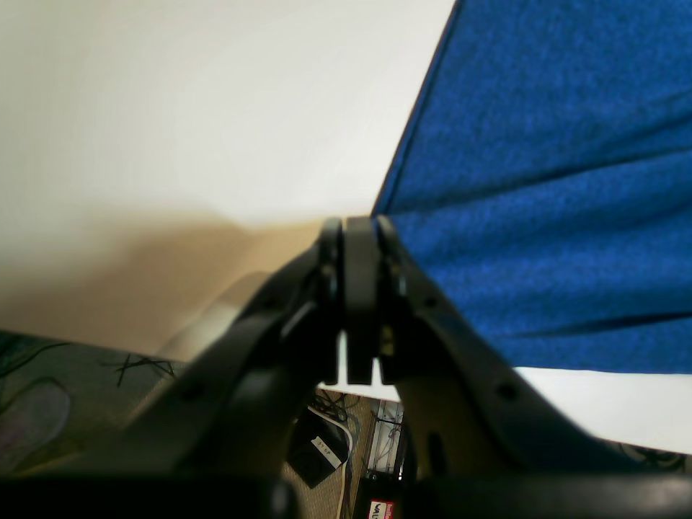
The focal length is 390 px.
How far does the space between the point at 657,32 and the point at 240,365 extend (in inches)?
10.17

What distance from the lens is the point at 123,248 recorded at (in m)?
0.148

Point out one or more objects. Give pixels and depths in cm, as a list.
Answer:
- t-shirt (605, 180): 18.6 cm

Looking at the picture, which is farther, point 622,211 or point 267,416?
point 622,211

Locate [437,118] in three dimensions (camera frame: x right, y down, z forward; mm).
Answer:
(40, -62, 172)

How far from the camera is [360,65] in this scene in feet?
0.544

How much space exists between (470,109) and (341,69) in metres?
0.060

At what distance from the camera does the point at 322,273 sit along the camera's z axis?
0.312ft

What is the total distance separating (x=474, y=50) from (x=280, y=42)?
3.40 inches

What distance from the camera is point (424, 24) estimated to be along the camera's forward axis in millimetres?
171

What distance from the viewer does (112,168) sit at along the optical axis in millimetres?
148

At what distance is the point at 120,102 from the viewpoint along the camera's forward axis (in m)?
0.149

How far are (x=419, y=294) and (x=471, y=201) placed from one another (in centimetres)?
10.1

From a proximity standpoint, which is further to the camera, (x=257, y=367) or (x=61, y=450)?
(x=61, y=450)

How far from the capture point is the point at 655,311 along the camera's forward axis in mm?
190

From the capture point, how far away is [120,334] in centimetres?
14.9

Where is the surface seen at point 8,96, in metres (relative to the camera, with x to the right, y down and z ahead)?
(-0.120, -0.058, 0.140)

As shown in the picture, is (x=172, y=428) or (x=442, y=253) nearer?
(x=172, y=428)
